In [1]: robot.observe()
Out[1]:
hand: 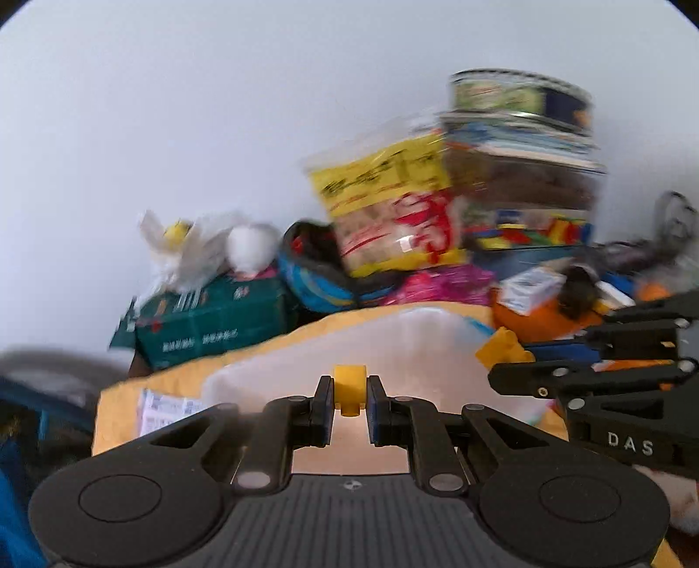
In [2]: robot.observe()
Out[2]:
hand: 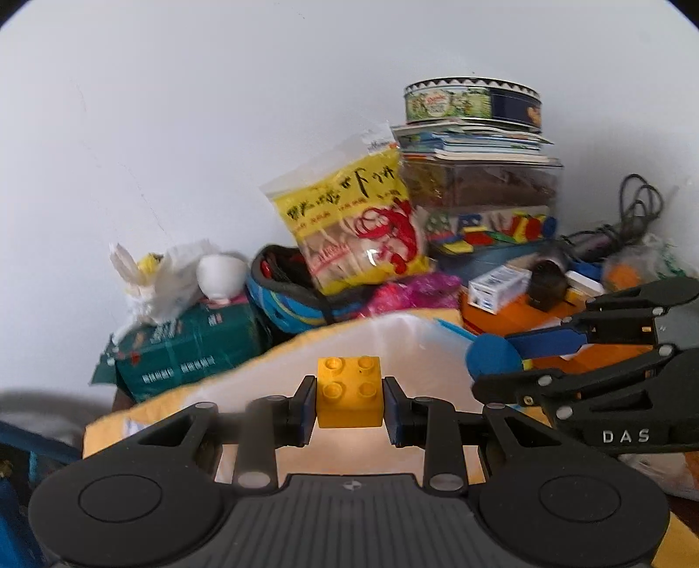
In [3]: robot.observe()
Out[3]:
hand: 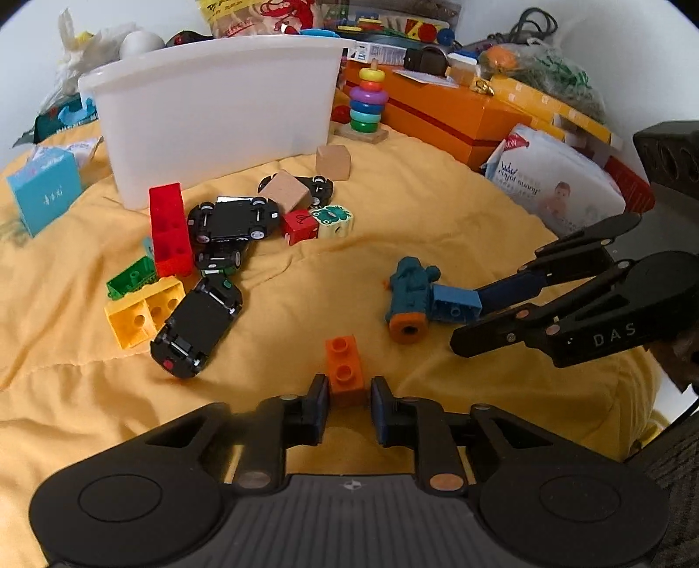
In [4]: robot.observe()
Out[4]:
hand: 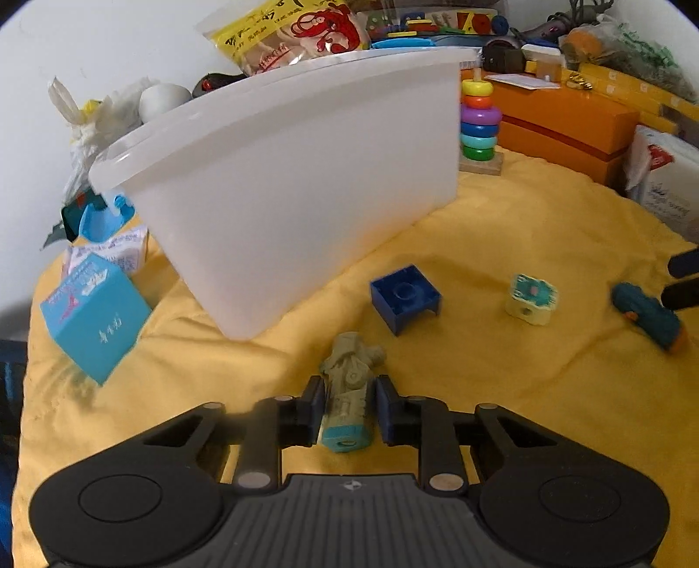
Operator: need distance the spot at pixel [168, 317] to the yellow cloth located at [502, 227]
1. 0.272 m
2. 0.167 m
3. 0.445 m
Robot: 1. 0.272 m
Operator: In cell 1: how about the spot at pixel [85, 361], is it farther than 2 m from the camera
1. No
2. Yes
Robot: 1. No
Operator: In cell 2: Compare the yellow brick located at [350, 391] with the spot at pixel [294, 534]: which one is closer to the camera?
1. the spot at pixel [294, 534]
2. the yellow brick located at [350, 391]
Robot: 1. the spot at pixel [294, 534]
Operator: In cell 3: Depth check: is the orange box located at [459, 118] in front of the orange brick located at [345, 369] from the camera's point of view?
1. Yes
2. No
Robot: 2. No
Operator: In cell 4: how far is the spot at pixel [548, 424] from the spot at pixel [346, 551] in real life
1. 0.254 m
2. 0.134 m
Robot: 2. 0.134 m
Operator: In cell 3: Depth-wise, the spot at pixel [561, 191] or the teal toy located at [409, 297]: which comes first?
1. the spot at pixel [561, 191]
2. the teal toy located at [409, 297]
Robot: 2. the teal toy located at [409, 297]
